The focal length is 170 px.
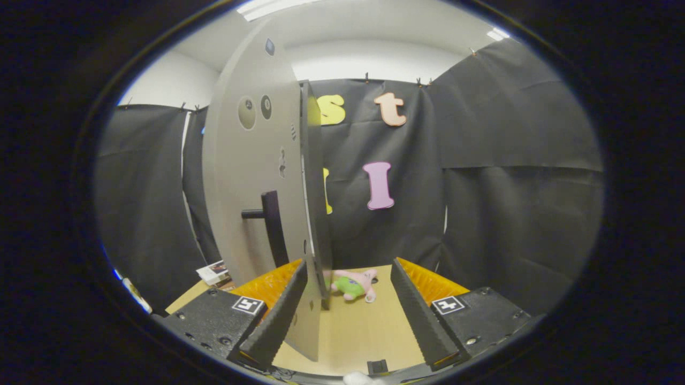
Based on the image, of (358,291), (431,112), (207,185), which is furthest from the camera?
(431,112)

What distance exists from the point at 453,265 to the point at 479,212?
452 mm

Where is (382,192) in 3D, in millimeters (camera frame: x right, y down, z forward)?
(210, -10, 1012)

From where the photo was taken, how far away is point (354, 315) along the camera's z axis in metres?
0.536

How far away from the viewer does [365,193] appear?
101.7cm

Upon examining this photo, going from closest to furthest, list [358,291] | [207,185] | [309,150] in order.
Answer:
1. [207,185]
2. [309,150]
3. [358,291]

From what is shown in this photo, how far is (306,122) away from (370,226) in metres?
0.787

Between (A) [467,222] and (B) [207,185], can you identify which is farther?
(A) [467,222]

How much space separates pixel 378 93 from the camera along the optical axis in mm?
963

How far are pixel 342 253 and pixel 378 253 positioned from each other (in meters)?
0.237

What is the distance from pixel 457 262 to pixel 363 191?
2.641 ft

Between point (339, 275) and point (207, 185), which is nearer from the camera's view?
point (207, 185)

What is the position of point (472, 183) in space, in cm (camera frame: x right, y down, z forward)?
(68.2, -7.0, 76.1)

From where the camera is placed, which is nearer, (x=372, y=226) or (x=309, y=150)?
(x=309, y=150)

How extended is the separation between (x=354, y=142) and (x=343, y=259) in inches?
33.29

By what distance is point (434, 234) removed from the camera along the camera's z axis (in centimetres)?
102.4

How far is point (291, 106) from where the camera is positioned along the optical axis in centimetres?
37.2

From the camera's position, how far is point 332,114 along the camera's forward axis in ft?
3.231

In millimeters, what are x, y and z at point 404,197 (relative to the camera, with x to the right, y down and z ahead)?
(350, 23, 1015)

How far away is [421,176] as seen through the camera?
3.272ft

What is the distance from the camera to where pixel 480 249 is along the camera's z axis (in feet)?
2.198

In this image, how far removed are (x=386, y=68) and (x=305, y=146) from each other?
1153 mm

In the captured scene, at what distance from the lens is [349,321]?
0.496m
